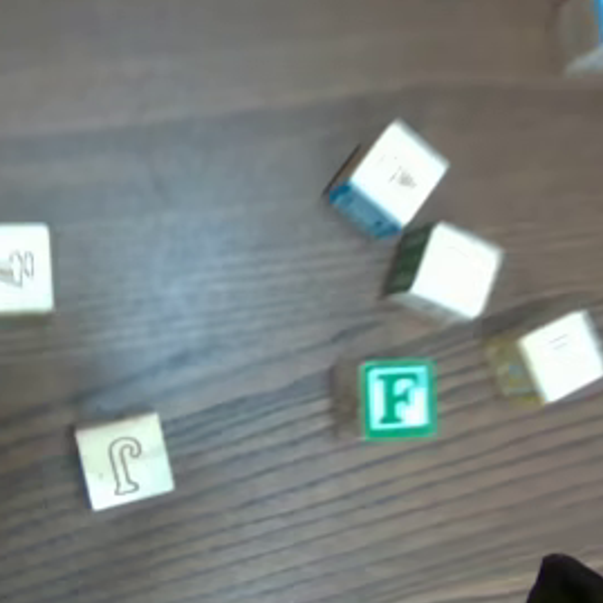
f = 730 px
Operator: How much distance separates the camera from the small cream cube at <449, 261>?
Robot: 28.6 centimetres
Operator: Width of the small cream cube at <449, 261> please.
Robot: 4.0 centimetres
